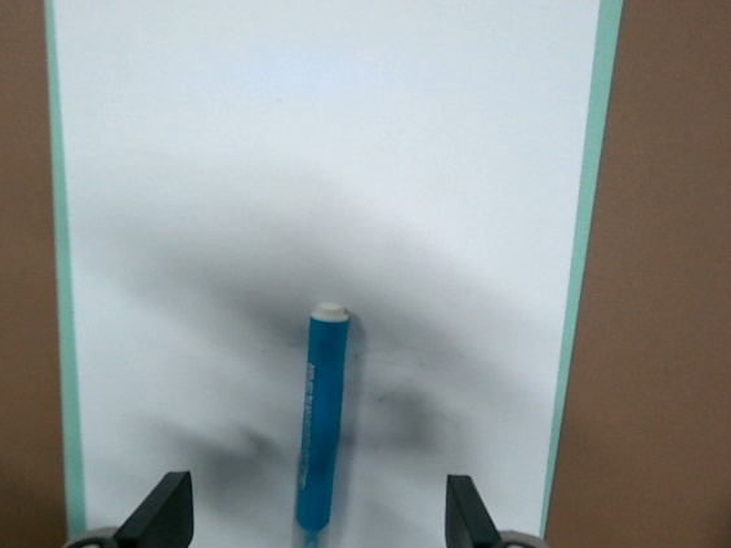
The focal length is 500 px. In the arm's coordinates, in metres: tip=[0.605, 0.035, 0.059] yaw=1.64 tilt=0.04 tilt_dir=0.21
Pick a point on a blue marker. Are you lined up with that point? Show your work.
Blue marker: at (324, 424)
Spot straight below the gripper: (328, 436)
Error right in the image ≈ -0.002 m
Error up in the image ≈ 0.006 m
Image right, in the arm's axes = (cos(yaw), sin(yaw)) = (cos(1.64), sin(1.64)) = (-0.069, 0.998)
Image up, in the arm's axes = (-sin(yaw), cos(yaw)) = (-0.998, -0.069)
Move = error right × image right + error up × image up = -0.002 × (-0.069, 0.998) + 0.006 × (-0.998, -0.069) = (-0.006, -0.002) m
Goal = tip + move = (0.605, 0.035) + (-0.006, -0.002) = (0.599, 0.033) m
Length of the move = √((-0.006)² + (-0.002)²) = 0.006 m
Lined up (within 0.02 m)? 0.006 < 0.02, so yes
